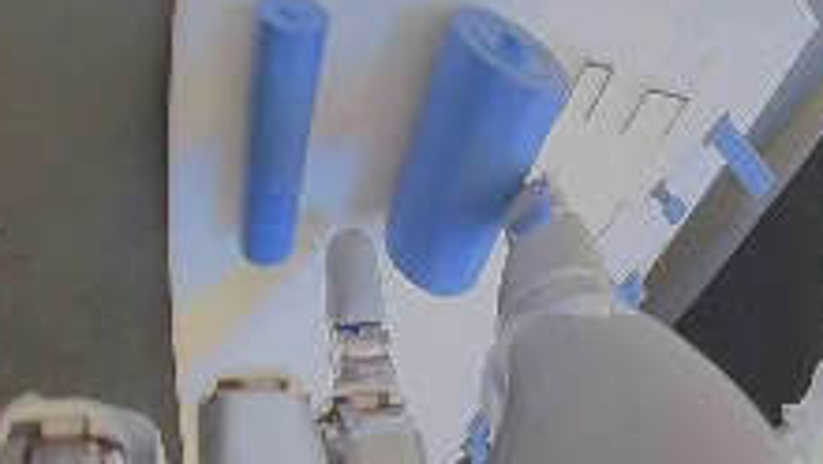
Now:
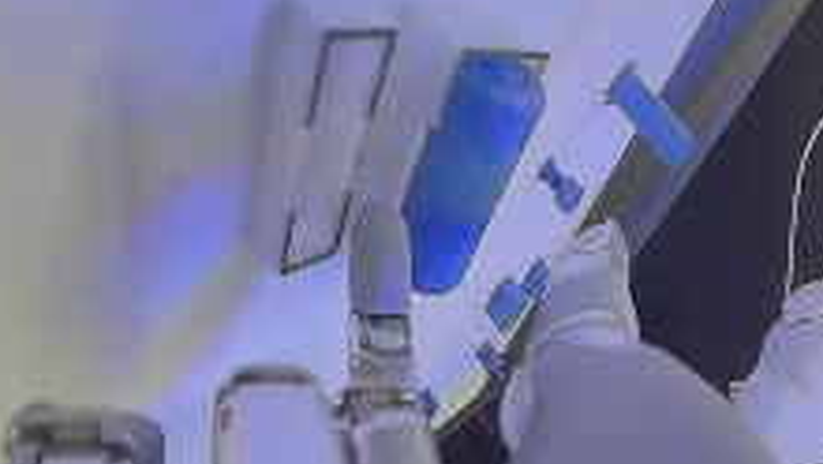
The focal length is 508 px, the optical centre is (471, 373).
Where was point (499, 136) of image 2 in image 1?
moved
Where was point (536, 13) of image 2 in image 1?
[677, 62]
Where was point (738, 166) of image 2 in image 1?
[798, 216]
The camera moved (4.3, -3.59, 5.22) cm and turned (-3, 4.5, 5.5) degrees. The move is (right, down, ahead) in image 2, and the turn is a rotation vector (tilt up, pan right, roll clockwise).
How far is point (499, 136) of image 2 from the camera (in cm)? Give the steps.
In image 1: it moved, so can't triangulate
Depth by eye ≈ 12.0 cm
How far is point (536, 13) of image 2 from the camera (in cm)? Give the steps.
In image 1: (677, 62)
Lens distortion: too large to triangulate
Depth by eye ≈ 14.5 cm
